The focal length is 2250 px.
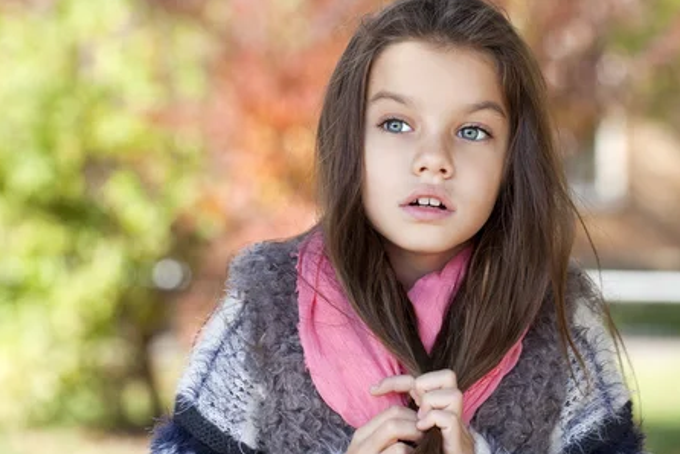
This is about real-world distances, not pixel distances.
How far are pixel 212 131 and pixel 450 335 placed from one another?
7.28 m

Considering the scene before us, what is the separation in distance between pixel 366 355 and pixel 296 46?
6830mm

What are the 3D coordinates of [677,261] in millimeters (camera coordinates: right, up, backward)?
(4433, -450, -29595)

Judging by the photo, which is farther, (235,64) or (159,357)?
(159,357)

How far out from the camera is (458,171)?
3057 millimetres

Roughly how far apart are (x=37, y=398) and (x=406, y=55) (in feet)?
31.4

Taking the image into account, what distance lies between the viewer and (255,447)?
121 inches

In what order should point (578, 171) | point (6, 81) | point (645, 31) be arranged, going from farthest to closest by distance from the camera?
point (578, 171) → point (645, 31) → point (6, 81)

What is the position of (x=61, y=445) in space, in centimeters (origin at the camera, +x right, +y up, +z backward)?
(-151, -119, -1226)

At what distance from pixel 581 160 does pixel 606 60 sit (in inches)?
637

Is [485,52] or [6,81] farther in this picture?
[6,81]

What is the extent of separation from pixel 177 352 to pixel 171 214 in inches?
153

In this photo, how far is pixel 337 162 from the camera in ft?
10.4

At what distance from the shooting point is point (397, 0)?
3296 mm

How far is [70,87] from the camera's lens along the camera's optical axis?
12146mm

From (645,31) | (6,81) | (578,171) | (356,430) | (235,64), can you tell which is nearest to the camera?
(356,430)

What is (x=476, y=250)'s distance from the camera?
319 cm

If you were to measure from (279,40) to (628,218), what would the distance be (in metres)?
20.1

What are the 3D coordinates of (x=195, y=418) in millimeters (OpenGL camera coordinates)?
(-196, -261, -3072)

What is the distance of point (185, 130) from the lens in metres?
11.1

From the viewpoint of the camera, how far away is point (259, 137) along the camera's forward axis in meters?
9.85

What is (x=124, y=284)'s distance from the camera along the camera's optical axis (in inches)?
472
